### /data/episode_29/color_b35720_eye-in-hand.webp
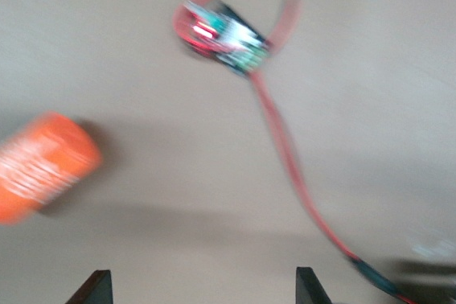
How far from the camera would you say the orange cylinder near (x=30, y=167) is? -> 216 millimetres
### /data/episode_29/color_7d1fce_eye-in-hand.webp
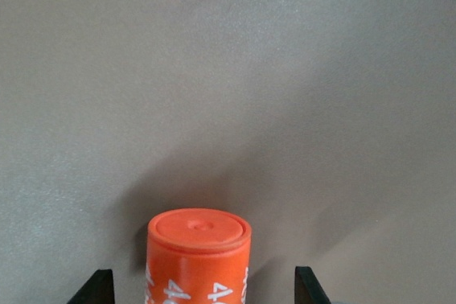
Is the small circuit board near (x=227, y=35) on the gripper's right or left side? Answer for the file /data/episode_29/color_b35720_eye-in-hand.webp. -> Right
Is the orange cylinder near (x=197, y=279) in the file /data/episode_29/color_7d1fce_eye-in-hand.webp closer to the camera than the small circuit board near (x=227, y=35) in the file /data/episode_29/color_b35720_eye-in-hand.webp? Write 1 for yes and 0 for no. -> 1
